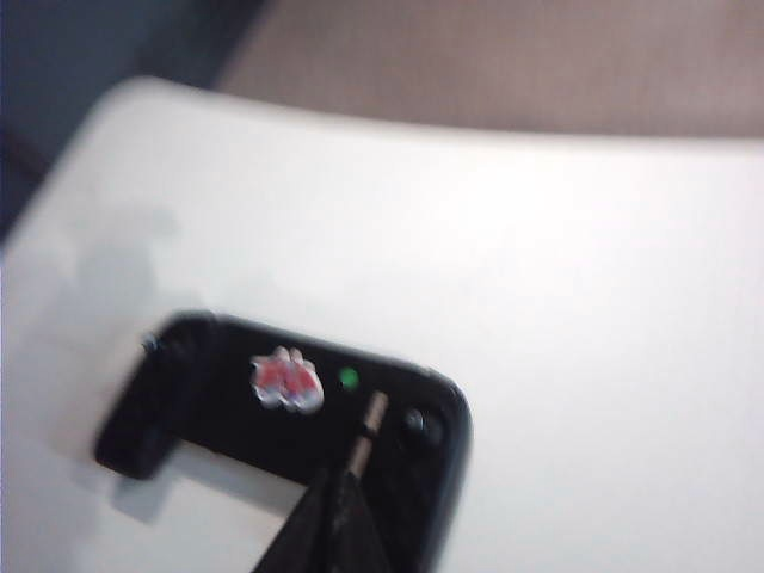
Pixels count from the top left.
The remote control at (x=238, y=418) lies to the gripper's left.
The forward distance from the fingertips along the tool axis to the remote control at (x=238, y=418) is 0.170 m.
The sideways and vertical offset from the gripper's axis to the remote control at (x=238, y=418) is 0.084 m to the left and 0.155 m down.
